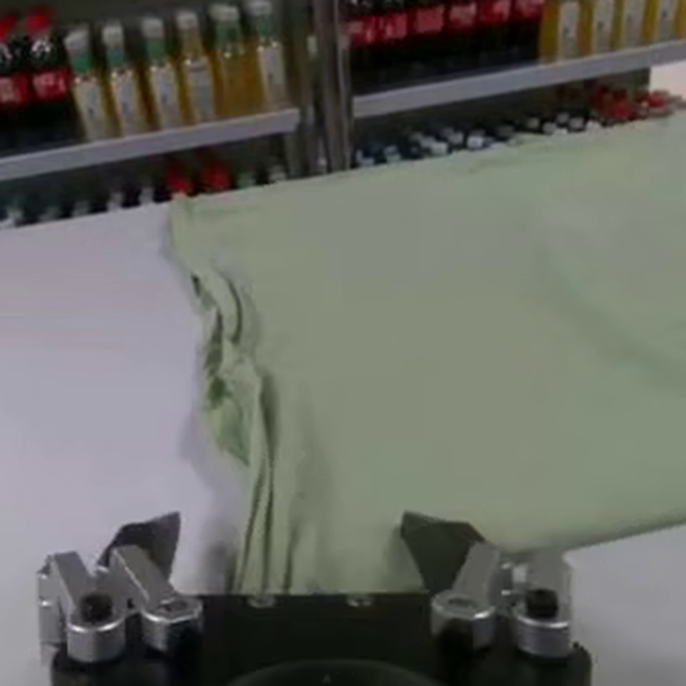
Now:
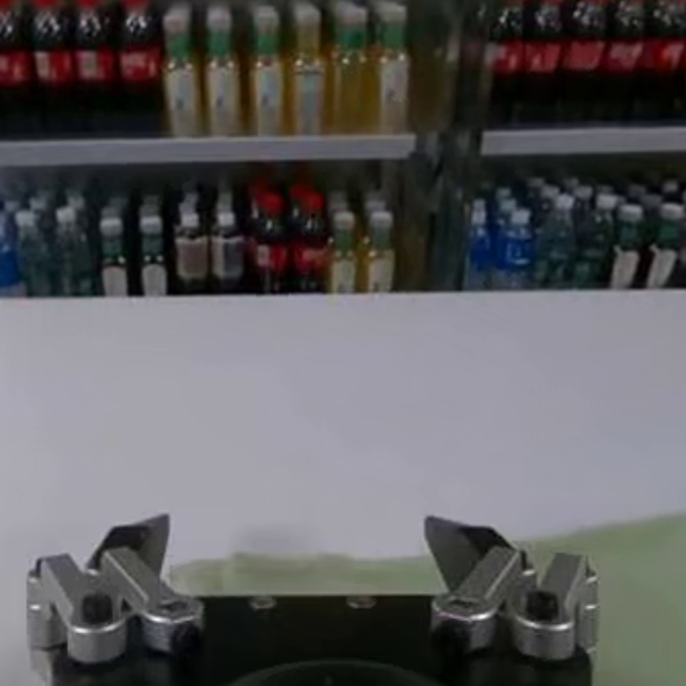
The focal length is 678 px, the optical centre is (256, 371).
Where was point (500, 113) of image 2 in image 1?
[368, 80]
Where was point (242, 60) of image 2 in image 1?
[139, 67]
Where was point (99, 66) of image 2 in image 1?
[15, 90]
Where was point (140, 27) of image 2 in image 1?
[46, 51]
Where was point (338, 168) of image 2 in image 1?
[243, 152]
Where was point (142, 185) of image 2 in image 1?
[73, 193]
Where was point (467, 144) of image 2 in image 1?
[343, 110]
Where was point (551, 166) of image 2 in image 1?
[425, 120]
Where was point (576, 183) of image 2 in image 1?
[451, 131]
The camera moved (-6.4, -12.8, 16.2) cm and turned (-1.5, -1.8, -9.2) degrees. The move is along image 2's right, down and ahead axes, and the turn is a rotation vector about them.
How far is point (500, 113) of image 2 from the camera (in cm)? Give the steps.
Match in image 1: (368, 80)
Lens distortion: small
Corrected for the turn = (368, 80) rotated by (1.5, 1.8, 9.2) degrees = (439, 81)
Disparity in x = 439 − 500 = -61 px
Pixels from centre = 439 − 256 = 183 px
Depth = (focal length × move right − pixels from centre × move ahead) ÷ disparity = (678 × (-6.4) − 183 × 16.2) ÷ (-61) = (-4339.2 − 2964.6) ÷ (-61) = -7303.8 ÷ (-61) = 119.7 cm
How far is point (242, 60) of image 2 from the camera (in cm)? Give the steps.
Match in image 1: (139, 67)
Lens distortion: small
Corrected for the turn = (139, 67) rotated by (1.5, 1.8, 9.2) degrees = (211, 33)
Disparity in x = 211 − 242 = -31 px
Pixels from centre = 211 − 256 = -45 px
Depth = (focal length × move right − pixels from centre × move ahead) ÷ disparity = (678 × (-6.4) − (-45) × 16.2) ÷ (-31) = (-4339.2 − (-729)) ÷ (-31) = -3610.2 ÷ (-31) = 116.5 cm
